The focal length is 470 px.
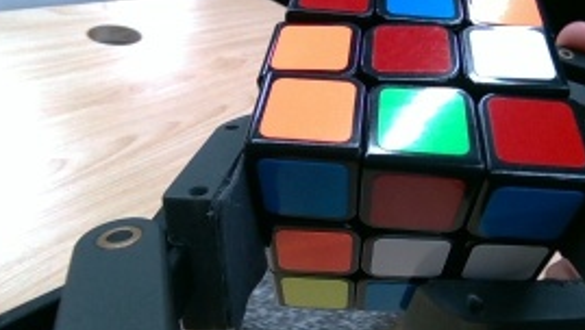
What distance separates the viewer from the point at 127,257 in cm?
7.0

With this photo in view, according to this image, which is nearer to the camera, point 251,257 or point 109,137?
point 251,257

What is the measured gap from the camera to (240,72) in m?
0.473

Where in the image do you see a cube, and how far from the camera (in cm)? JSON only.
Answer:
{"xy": [420, 140], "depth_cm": 7.8}

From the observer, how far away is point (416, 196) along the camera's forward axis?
8.0 centimetres

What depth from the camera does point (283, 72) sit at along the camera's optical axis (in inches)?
3.59

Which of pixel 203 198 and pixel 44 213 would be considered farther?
pixel 44 213

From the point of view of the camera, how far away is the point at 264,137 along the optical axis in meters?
0.082

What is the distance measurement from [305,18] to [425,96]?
3.5 centimetres

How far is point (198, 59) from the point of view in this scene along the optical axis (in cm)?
48.1

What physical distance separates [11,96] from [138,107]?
0.086 metres

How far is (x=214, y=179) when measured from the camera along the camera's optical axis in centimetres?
8.1

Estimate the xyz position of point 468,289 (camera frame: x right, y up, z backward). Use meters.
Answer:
(0.038, -0.027, -0.099)

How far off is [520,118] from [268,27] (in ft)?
1.741

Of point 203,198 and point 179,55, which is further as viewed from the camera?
point 179,55

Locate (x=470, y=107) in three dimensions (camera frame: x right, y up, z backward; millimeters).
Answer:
(32, 10, -82)

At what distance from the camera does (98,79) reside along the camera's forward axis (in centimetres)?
41.9

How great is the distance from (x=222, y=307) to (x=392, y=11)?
6.8cm
